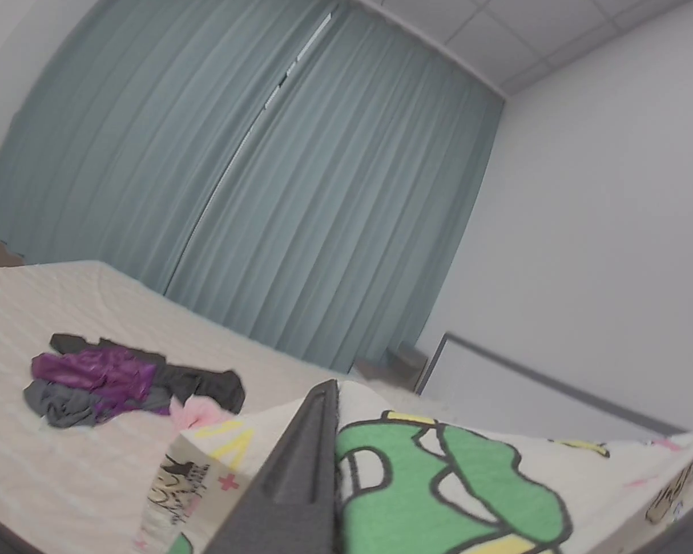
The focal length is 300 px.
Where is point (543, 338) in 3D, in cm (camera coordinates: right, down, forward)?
(86.1, 29.0, 116.6)

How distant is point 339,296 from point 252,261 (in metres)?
0.587

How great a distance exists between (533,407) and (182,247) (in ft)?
6.364

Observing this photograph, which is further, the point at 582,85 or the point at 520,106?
the point at 520,106

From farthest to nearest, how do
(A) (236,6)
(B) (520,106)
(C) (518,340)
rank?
(B) (520,106)
(A) (236,6)
(C) (518,340)

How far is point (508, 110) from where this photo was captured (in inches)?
80.35

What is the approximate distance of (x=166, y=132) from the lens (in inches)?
58.75

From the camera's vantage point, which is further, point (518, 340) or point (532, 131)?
point (532, 131)

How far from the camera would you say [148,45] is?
1.365 meters

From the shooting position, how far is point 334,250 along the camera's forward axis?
1.859m

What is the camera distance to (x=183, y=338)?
1083mm

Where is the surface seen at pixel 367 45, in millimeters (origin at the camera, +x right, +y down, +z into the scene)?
(164, -1688, 1764)

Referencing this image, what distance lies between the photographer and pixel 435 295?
2.092 meters

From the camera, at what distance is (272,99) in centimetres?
164.1

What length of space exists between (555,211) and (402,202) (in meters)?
0.965

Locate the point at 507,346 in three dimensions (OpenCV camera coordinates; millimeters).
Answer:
(783, 353, 1345)

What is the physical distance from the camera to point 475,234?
195.0cm

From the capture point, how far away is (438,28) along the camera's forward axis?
1.715m

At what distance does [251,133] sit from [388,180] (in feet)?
3.107

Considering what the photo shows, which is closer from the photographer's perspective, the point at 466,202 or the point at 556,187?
the point at 556,187

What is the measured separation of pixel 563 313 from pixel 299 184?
61.83 inches

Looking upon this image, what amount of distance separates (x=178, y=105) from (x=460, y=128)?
6.672 ft

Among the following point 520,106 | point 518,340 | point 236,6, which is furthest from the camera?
point 520,106
